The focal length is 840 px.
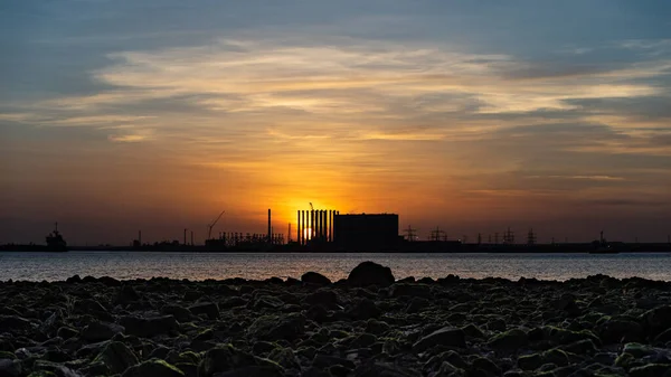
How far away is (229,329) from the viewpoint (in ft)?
50.7

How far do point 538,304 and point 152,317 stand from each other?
9199 millimetres

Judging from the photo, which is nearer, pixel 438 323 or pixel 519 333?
pixel 519 333

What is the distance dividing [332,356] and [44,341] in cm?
576

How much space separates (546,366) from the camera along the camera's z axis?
10531mm

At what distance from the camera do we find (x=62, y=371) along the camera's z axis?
10891mm

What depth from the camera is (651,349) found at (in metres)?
11.3

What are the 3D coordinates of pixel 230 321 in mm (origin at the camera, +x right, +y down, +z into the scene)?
(-2075, 2641, 16672)

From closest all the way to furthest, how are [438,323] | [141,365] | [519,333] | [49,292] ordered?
[141,365] → [519,333] → [438,323] → [49,292]

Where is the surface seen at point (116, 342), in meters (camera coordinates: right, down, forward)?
(-3.08, 2.17, 11.83)

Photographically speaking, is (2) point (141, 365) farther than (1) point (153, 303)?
No

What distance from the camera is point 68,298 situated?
70.1 feet

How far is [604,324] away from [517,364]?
2723mm

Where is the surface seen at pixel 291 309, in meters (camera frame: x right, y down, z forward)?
(-0.98, 2.69, 18.72)

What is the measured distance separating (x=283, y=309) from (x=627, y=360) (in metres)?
9.58

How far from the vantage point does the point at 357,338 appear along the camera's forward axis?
43.2 ft

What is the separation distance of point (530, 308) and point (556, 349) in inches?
313

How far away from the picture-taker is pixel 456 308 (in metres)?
18.6

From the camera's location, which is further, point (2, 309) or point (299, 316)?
point (2, 309)

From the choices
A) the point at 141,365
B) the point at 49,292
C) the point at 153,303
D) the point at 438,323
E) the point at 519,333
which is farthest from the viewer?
the point at 49,292

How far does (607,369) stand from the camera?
1023 cm

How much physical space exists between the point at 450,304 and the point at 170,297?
8372 millimetres

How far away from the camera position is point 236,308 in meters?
20.2
